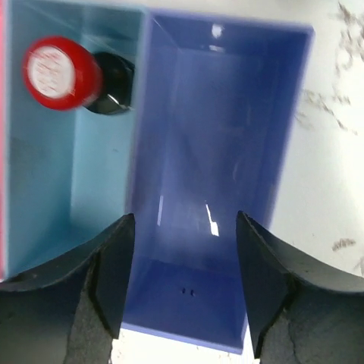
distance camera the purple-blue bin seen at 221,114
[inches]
8.2 inches
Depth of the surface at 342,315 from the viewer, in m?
0.049 meters
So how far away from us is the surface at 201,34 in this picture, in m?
0.167 meters
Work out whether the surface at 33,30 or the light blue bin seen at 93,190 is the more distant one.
the light blue bin seen at 93,190
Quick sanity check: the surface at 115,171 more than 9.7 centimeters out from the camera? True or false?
true
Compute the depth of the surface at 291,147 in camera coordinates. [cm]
20.3 centimeters
